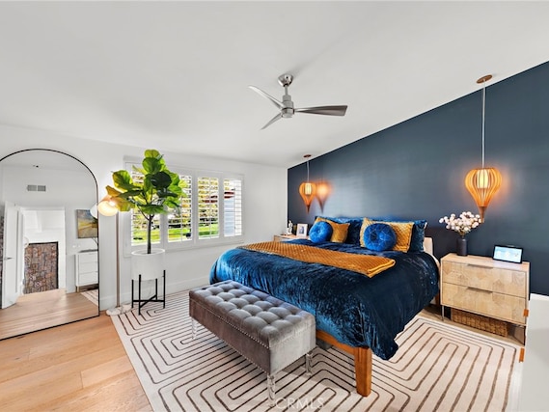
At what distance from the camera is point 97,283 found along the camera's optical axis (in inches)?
129

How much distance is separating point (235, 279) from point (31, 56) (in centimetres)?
256

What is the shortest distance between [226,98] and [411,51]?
1.84 meters

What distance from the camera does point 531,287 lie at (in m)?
2.71

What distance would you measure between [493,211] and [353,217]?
6.49 ft

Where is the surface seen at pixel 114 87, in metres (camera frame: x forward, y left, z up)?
(2.27, 1.43, 1.07)

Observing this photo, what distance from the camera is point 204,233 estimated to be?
14.2 feet

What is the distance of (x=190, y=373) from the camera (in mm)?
2070

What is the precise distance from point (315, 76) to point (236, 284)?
2.30 meters

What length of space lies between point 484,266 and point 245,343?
103 inches

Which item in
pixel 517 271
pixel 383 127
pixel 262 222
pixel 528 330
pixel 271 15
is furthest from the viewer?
pixel 262 222

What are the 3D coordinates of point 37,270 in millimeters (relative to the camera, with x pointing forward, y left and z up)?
(2893, 2666, -729)

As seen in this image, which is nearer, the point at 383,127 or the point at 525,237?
the point at 525,237

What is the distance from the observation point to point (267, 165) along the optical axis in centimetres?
527

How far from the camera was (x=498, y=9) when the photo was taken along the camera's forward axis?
1.83 metres

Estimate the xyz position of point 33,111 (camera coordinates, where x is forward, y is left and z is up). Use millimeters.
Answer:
(2546, 2383, 939)

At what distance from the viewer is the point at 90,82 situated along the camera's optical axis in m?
2.18

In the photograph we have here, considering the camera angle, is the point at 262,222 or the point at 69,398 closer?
the point at 69,398

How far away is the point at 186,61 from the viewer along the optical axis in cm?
205

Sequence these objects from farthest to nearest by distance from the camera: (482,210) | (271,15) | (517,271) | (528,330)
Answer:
1. (482,210)
2. (517,271)
3. (271,15)
4. (528,330)

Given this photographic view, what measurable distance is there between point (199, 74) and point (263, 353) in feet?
7.69

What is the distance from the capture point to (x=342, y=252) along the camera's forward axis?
310 cm

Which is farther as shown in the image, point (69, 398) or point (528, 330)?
point (69, 398)
